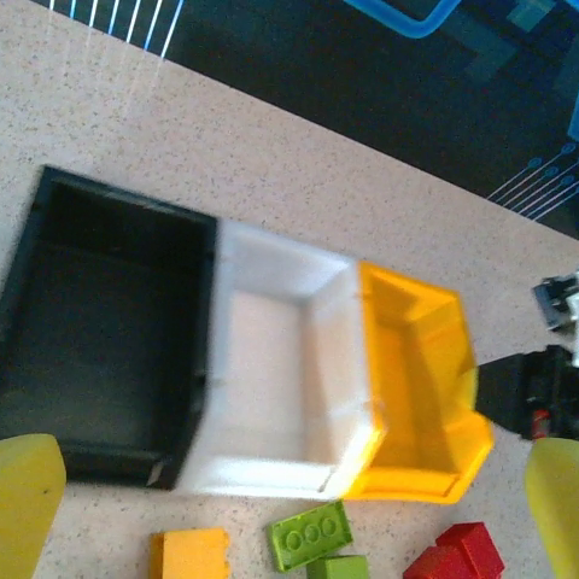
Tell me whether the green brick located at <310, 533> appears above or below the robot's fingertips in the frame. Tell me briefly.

In the frame, the green brick located at <310, 533> is below the robot's fingertips.

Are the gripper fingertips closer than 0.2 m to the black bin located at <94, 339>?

No.

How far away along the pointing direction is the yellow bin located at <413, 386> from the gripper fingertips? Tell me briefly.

0.291 m forward.

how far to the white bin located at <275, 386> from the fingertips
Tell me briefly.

About 0.299 m straight-line.

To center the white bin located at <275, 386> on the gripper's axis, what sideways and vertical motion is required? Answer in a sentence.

The in-plane displacement from the gripper axis to the white bin located at <275, 386> amounts to 0.014 m left and 0.176 m down.

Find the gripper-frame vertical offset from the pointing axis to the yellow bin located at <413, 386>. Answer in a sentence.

The up/down offset of the yellow bin located at <413, 386> from the tool axis, in the tool frame, is 0.214 m down.

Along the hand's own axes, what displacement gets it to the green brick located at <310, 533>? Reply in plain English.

0.014 m right, 0.241 m down and 0.155 m forward, relative to the hand.

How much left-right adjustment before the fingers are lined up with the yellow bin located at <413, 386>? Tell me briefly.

Close to 0.115 m right.

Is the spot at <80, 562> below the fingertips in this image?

Yes.

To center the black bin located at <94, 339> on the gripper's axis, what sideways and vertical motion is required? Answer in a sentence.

Aligning the claw with the black bin located at <94, 339> in the gripper's own frame takes 0.141 m left and 0.111 m down.

